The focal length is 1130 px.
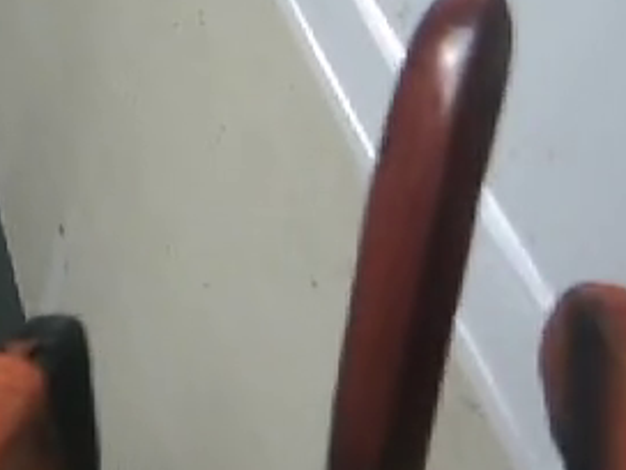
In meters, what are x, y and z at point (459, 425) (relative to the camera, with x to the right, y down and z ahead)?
(0.026, 0.033, 0.209)

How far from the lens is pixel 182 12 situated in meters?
0.33

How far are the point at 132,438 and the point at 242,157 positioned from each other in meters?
0.13

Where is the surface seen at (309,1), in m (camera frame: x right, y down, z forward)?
(-0.001, -0.050, 0.239)

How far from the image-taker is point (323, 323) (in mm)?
255

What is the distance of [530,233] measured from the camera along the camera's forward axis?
0.18 meters

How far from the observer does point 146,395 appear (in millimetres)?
364

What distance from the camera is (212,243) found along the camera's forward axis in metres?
0.31

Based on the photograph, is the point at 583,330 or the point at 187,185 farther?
the point at 187,185

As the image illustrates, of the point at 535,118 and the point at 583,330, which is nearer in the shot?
the point at 583,330

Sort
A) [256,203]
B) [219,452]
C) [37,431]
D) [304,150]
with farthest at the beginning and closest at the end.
[219,452] → [256,203] → [304,150] → [37,431]

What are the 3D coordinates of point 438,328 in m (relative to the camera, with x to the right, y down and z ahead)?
(0.011, 0.008, 0.105)

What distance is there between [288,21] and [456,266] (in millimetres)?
170

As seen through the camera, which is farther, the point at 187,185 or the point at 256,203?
the point at 187,185

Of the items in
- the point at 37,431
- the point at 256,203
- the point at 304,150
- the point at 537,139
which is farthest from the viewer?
the point at 256,203

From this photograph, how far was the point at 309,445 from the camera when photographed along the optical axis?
264mm

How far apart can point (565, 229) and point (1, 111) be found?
406 millimetres

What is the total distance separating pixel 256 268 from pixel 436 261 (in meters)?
0.19

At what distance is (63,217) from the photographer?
44.6 centimetres

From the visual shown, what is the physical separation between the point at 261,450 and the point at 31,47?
26.0cm

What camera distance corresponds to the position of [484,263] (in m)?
0.19

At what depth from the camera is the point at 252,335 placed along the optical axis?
0.29 metres

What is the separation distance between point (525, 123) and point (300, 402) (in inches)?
4.22
